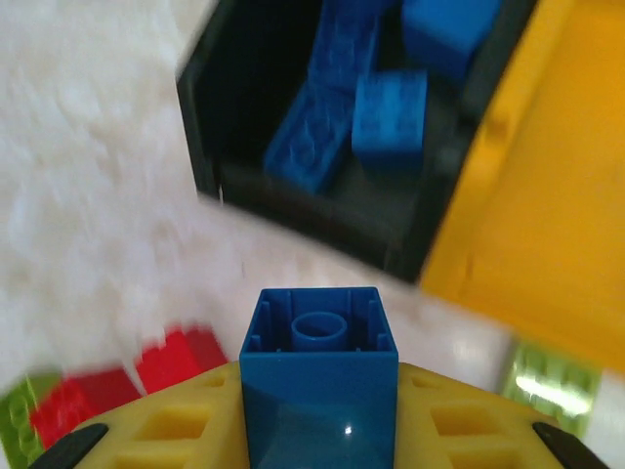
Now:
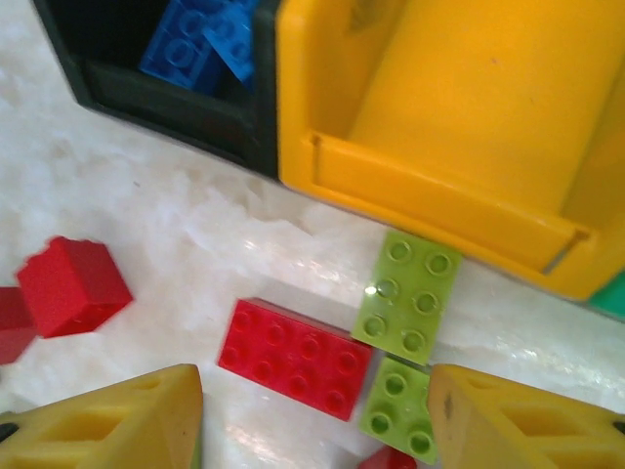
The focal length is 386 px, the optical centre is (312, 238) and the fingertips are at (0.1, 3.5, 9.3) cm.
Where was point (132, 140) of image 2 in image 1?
[240, 226]
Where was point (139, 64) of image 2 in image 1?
[262, 159]
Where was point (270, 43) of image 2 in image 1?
[450, 187]
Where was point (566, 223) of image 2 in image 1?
out of view
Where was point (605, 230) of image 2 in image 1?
out of view
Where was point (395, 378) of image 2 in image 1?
out of view
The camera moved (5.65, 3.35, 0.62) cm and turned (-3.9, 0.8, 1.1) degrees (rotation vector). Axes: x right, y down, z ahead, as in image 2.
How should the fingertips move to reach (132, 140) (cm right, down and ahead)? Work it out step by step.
Same point in image 1: (240, 226)
Lens distortion: small
Without the rotation = (240, 226) rotated by (3.9, -0.8, -1.1) degrees = (234, 201)
Shift in x = 234 - 132 = 102 px
Pixels from centre = 234 - 312 = -78 px
Depth = (focal length · move right - pixels from centre · move ahead) / shift = (386 · 5.65 - (-78) · 0.62) / 102 = (2180.9 - (-48.36)) / 102 = 2229.26 / 102 = 21.9 cm
Right of the camera = (x - centre x) · depth / focal length = (132 - 312) · 21.9 / 386 = -10.2 cm
Down from the camera = (y - centre y) · depth / focal length = (140 - 238) · 21.9 / 386 = -5.6 cm
From the fingertips = (right, down, depth) - fingertips = (-10.2, -5.6, 21.9) - (0.1, 3.5, 9.3) = (-10.3, -9.1, 12.6) cm
If I closed now, would that point be between the fingertips? no
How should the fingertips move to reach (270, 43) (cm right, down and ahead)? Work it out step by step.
Same point in image 1: (450, 187)
Lens distortion: small
Without the rotation = (450, 187) rotated by (3.9, -0.8, -1.1) degrees = (444, 158)
Shift in x = 444 - 270 = 174 px
Pixels from centre = 444 - 312 = 132 px
Depth = (focal length · move right - pixels from centre · move ahead) / shift = (386 · 5.65 - 132 · 0.62) / 174 = (2180.9 - 81.84) / 174 = 2099.06 / 174 = 12.1 cm
Right of the camera = (x - centre x) · depth / focal length = (270 - 312) · 12.1 / 386 = -1.3 cm
Down from the camera = (y - centre y) · depth / focal length = (43 - 238) · 12.1 / 386 = -6.1 cm
From the fingertips = (right, down, depth) - fingertips = (-1.3, -6.1, 12.1) - (0.1, 3.5, 9.3) = (-1.4, -9.6, 2.8) cm
If I closed now, would that point be between the fingertips? no
